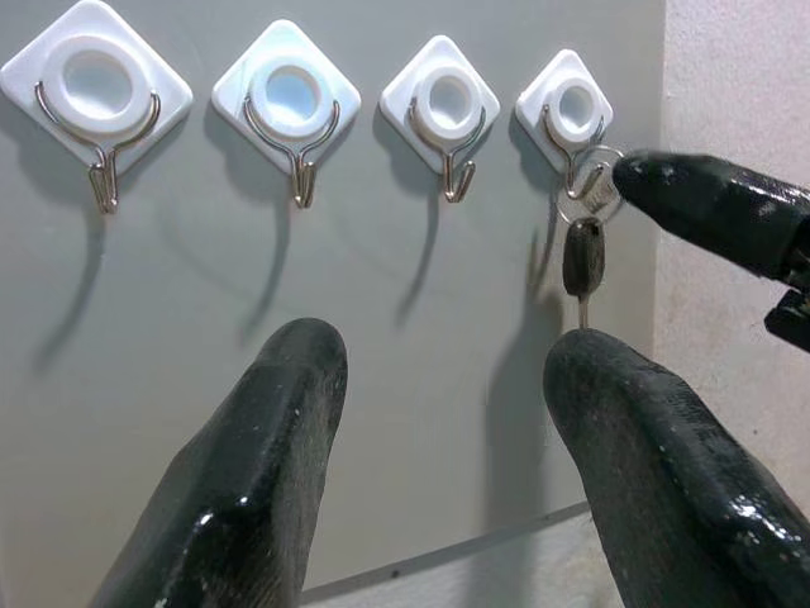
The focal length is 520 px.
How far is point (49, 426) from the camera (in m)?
0.168
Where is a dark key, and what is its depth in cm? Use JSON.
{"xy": [582, 252], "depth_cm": 23.1}
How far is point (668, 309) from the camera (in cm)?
27.4
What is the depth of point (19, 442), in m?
0.166
